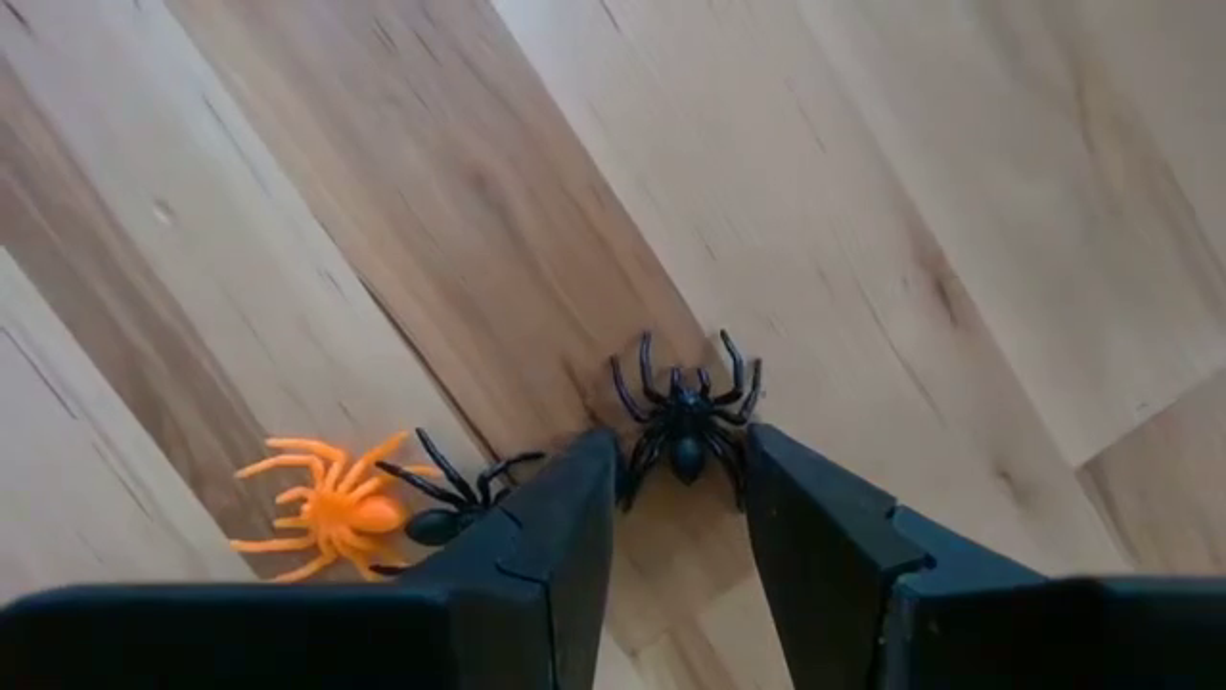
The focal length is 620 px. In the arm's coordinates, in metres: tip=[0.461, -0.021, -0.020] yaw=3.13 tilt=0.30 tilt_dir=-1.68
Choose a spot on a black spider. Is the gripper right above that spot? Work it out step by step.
Black spider: at (684, 416)
Going straight down, the gripper lands at: (684, 450)
Offset right in the image ≈ -0.002 m
Offset up in the image ≈ 0.009 m
Image right, in the arm's axes = (cos(yaw), sin(yaw)) = (cos(3.13), sin(3.13)) = (-1.000, 0.012)
Image up, in the arm's axes = (-sin(yaw), cos(yaw)) = (-0.012, -1.000)
Move = offset right * image right + offset up * image up = -0.002 * (-1.000, 0.012) + 0.009 * (-0.012, -1.000) = (0.002, -0.009) m
Target = tip + move = (0.461, -0.021) + (0.002, -0.009) = (0.463, -0.030) m
Length of the move = sqrt(0.002^2 + (-0.009)^2) = 0.009 m
Lined up (within 0.02 m)? 0.009 < 0.02, so yes
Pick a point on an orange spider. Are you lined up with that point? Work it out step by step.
Orange spider: at (330, 508)
Going straight down, the gripper lands at: (684, 450)
Offset right in the image ≈ -0.055 m
Offset up in the image ≈ -0.005 m
Image right, in the arm's axes = (cos(yaw), sin(yaw)) = (cos(3.13), sin(3.13)) = (-1.000, 0.012)
Image up, in the arm's axes = (-sin(yaw), cos(yaw)) = (-0.012, -1.000)
Move = offset right * image right + offset up * image up = -0.055 * (-1.000, 0.012) + (-0.005) * (-0.012, -1.000) = (0.055, 0.004) m
Target = tip + move = (0.461, -0.021) + (0.055, 0.004) = (0.516, -0.017) m
Length of the move = sqrt(0.055^2 + 0.004^2) = 0.055 m
Lined up (within 0.02 m)? 0.055 >= 0.02, so no
